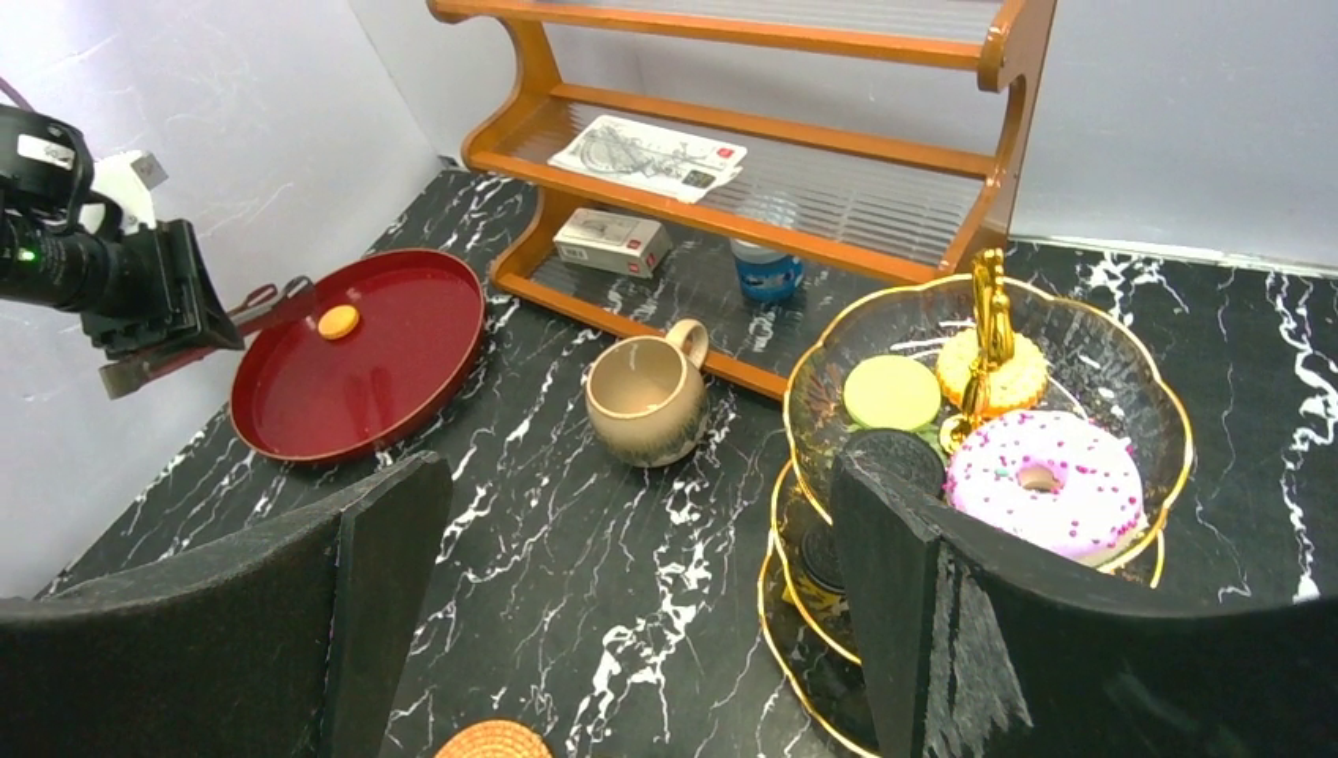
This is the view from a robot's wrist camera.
Prompt: Is the wooden rack located at (903, 201) neither right of the centre nor in the exact middle of the photo?
Response: no

Prompt: If I poke the left side of the tan mug located at (638, 379), as seen in the image, does it move closer to the pink donut located at (1043, 472)?
Response: yes

Prompt: If a sheet slid horizontally across the camera's lens and covered the tan mug located at (638, 379) before the pink donut located at (1043, 472), which side did it come in from, left or right?
Response: left

